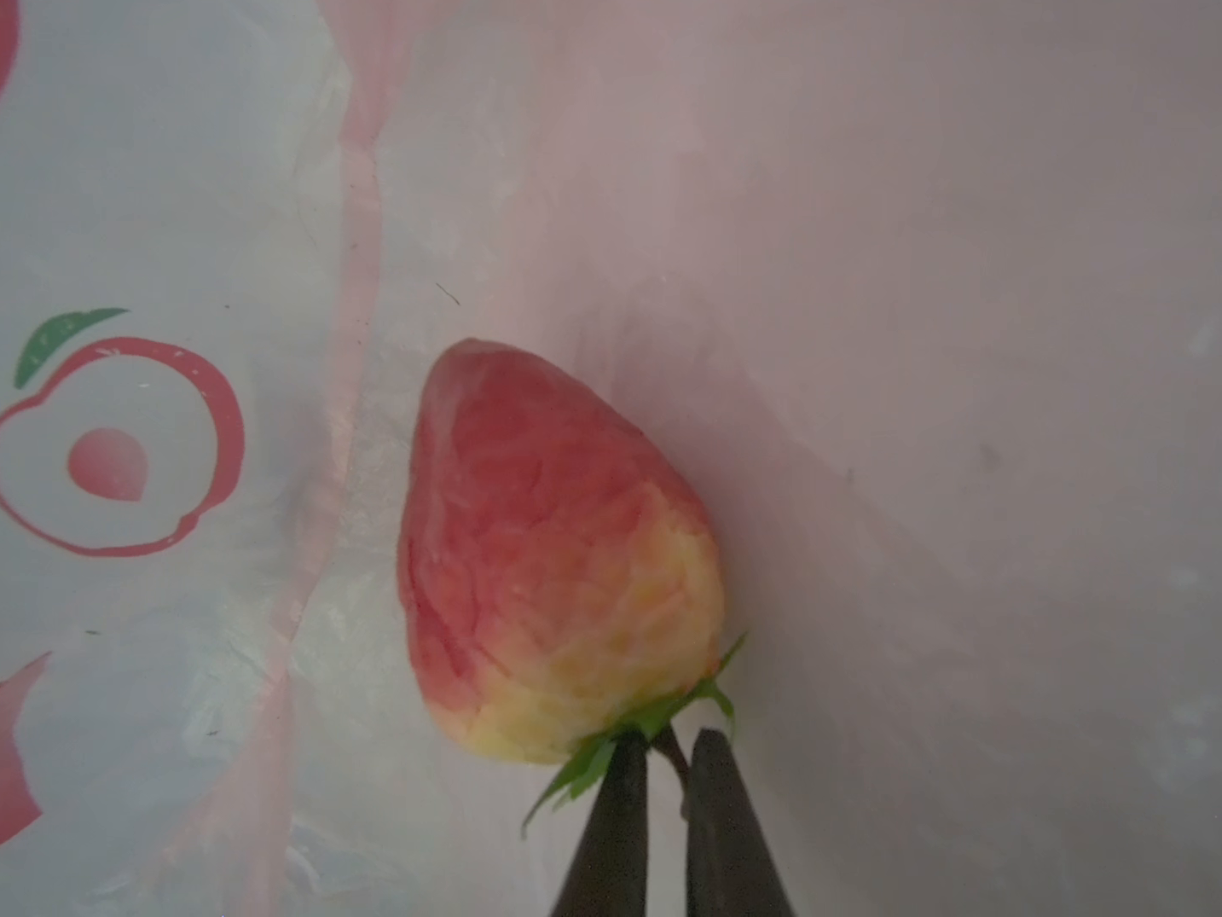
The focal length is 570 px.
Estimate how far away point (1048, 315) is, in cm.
6.9
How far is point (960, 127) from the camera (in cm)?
7.3
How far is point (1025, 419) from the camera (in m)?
0.07
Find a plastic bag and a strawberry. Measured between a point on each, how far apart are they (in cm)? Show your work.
Plastic bag: at (1021, 249), depth: about 7.0 cm
Strawberry: at (549, 557), depth: about 8.5 cm
Offset across the image: about 7.1 cm
Depth offset = 8.5 - 7.0 = 1.5 cm
Total distance = sqrt(offset across the image^2 + depth offset^2) = sqrt(7.1^2 + 1.5^2) = 7.3 cm
